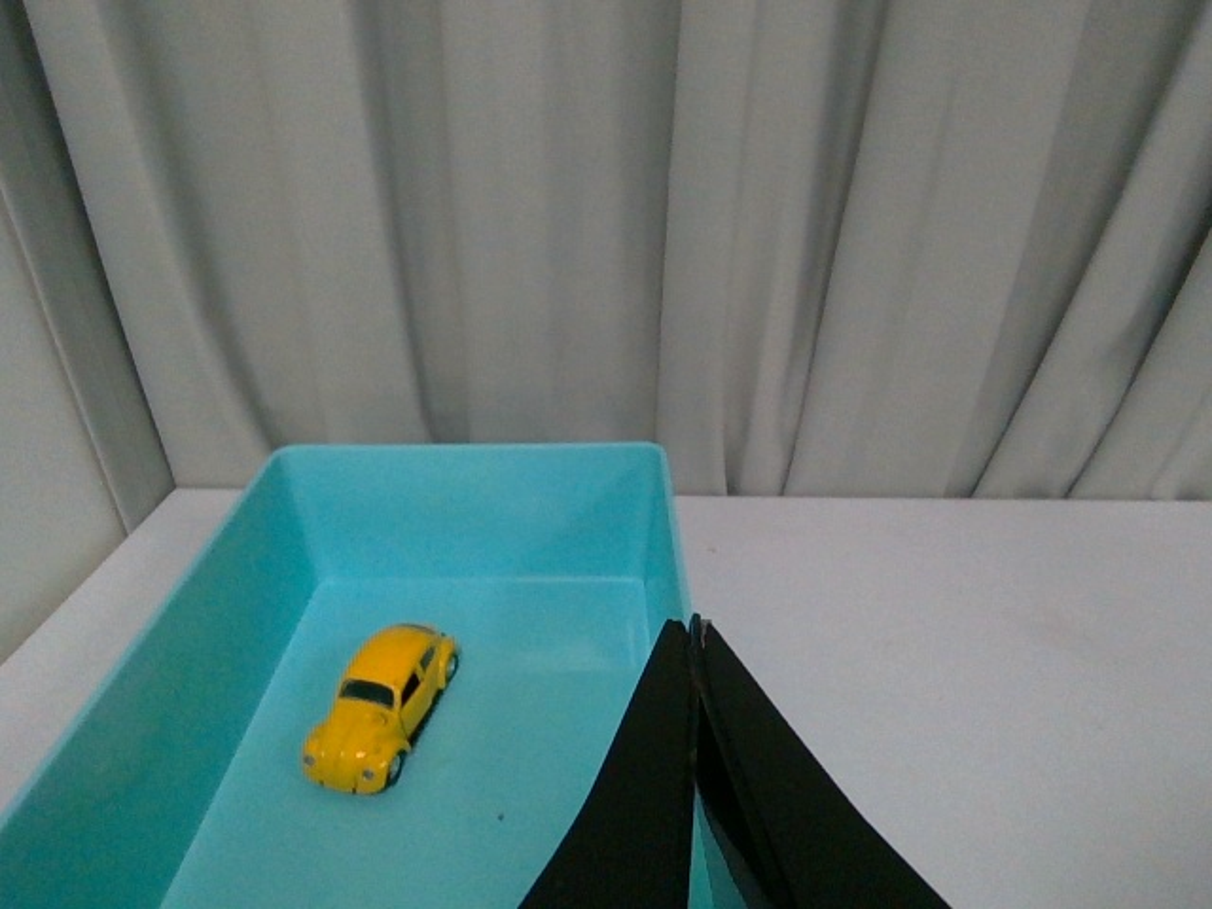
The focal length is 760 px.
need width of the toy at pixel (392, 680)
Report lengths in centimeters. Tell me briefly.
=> I'd estimate 4 cm.
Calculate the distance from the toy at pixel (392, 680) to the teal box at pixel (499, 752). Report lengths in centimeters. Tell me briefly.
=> 7 cm or so.
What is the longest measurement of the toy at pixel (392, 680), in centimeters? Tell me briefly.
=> 9 cm end to end.
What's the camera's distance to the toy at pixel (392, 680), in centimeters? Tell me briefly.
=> 37 cm from the camera.
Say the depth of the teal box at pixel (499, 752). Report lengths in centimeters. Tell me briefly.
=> Its depth is about 39 cm.
